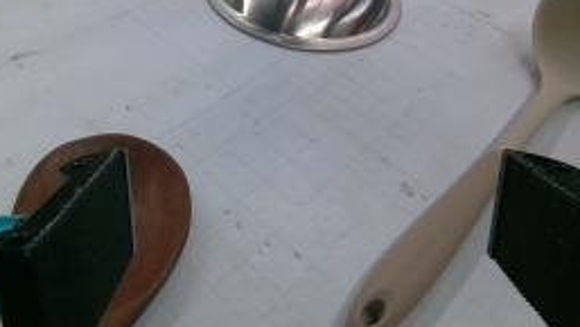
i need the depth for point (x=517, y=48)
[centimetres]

The depth is 36.8 centimetres.

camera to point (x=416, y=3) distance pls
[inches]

15.2 inches from the camera.

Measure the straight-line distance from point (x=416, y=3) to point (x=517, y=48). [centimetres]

~8.2 centimetres

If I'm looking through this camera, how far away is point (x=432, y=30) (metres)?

It's about 0.364 metres away.

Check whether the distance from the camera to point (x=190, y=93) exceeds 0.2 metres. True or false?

True

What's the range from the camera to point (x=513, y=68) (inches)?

Roughly 13.8 inches.

